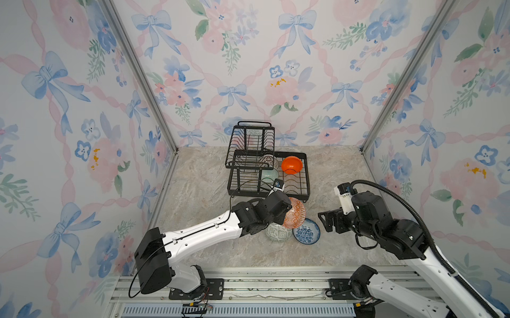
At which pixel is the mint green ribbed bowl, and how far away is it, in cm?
(268, 176), 106.4 cm
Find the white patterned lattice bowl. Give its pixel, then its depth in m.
(266, 163), 0.805 m
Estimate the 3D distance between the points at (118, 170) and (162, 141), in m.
0.41
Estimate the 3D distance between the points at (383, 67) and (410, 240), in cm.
80.0
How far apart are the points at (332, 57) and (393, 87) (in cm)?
36.0
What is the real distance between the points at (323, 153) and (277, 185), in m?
0.67
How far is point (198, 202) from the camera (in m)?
0.99
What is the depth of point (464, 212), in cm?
65.5
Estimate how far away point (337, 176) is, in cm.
110.6
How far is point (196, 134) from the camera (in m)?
1.18
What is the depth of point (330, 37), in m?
0.81
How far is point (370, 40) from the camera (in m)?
0.81
